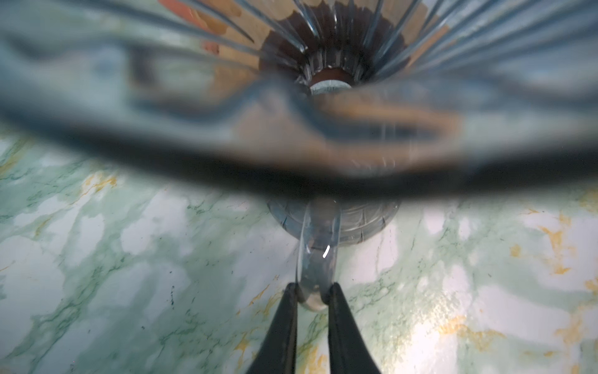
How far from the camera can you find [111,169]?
0.634ft

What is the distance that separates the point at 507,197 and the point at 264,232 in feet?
0.64

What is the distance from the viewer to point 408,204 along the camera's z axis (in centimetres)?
16.9

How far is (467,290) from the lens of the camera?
0.15 meters

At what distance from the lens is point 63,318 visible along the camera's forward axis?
0.511 ft

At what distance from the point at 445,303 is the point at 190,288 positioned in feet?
0.61

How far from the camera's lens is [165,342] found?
147 mm

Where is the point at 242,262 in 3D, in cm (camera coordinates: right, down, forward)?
(-5.3, 6.5, 16.1)

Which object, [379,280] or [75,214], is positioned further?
[75,214]

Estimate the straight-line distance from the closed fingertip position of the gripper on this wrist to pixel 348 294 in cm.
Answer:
7.0

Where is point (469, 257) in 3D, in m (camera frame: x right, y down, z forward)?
(0.115, 0.059, 0.154)

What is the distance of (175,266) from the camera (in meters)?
0.16

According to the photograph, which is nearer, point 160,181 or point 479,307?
point 479,307

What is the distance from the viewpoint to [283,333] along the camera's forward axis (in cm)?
6.6

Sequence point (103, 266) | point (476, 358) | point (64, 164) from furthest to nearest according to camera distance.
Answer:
point (64, 164) → point (103, 266) → point (476, 358)

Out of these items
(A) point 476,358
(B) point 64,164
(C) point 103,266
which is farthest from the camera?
(B) point 64,164

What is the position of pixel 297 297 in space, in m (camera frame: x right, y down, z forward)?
(-0.006, 0.050, 0.090)

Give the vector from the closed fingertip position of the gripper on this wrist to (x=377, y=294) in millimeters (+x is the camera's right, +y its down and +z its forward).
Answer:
(48, 30, 56)

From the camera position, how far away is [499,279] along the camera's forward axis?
0.487 ft

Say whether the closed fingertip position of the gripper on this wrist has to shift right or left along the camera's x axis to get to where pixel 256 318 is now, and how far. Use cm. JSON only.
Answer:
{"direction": "left", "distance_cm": 3.9}

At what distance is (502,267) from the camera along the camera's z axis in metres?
0.15

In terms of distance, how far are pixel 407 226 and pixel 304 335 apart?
0.10 m

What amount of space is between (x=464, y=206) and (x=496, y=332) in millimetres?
79

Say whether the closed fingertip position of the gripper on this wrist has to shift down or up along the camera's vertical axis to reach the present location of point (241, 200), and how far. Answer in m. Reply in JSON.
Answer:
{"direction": "up", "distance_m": 0.029}

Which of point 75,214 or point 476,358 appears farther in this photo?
point 75,214

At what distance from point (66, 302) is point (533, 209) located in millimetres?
362

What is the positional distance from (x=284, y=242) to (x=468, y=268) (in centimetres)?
13.6
